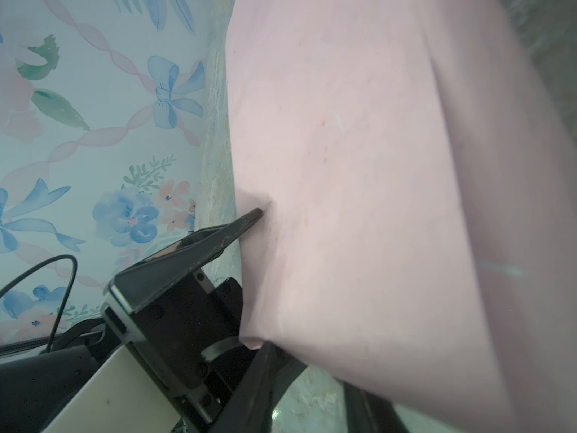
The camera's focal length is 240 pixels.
Determine the left-right offset of the pale pink paper sheet located at [434, 112] from the fingertips.
Answer:
Right 2.5 cm
How far is the pale pink paper sheet located at [434, 112] from me, looking through this camera?
Answer:
4.8 cm
